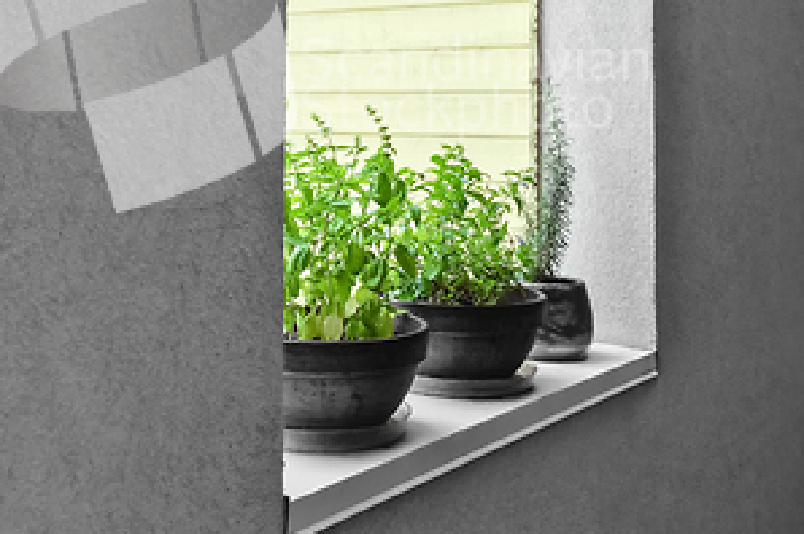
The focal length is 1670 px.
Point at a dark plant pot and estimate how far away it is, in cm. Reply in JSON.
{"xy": [478, 335], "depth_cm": 276.4}
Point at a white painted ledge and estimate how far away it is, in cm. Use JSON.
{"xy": [451, 438], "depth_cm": 252.0}
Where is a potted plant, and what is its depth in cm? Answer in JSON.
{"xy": [343, 295], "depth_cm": 252.8}
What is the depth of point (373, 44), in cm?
335.2
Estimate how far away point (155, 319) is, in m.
2.054
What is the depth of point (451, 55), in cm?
333.8
